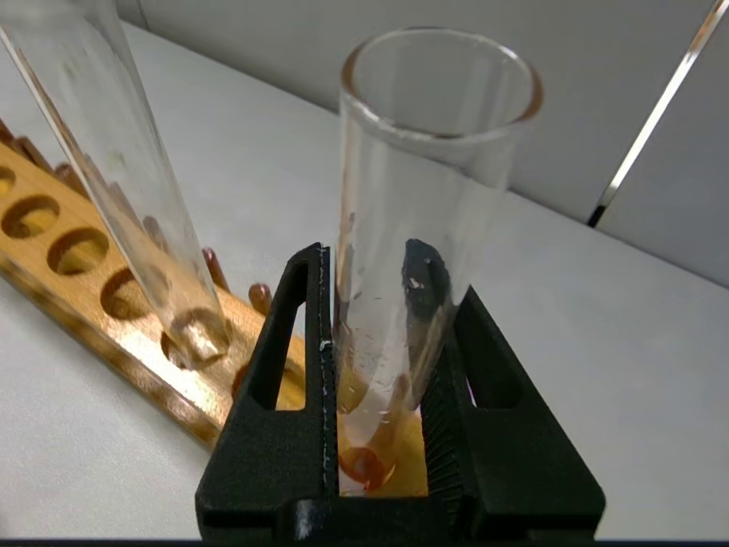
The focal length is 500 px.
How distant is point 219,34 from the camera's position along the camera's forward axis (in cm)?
36.7

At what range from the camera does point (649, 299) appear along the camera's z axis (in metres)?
0.270

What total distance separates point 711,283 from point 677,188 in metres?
0.064

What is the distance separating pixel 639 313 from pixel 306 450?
240 mm

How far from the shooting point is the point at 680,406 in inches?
9.33

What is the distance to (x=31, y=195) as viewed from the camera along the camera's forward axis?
0.189 metres

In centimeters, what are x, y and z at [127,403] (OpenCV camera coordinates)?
(-11.4, 6.2, 22.9)

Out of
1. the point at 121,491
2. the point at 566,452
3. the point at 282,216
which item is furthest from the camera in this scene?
the point at 282,216

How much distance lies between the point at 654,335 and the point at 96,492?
0.275 m

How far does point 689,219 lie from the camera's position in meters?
0.256

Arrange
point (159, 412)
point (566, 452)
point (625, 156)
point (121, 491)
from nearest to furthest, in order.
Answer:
1. point (566, 452)
2. point (121, 491)
3. point (159, 412)
4. point (625, 156)

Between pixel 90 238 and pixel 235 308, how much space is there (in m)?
0.066

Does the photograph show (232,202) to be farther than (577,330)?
Yes

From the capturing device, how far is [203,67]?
1.285 ft

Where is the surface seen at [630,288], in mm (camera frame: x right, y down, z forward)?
(142, 8, 274)

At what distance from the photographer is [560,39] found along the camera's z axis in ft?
0.753

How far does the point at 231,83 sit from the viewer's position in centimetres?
37.8

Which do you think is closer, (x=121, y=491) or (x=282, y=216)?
(x=121, y=491)

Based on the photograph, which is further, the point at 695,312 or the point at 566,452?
the point at 695,312

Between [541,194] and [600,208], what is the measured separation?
1.26 inches

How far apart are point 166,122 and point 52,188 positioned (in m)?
0.178

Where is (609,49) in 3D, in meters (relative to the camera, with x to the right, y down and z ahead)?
(0.105, -0.097, 0.221)

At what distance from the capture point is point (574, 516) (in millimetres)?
72
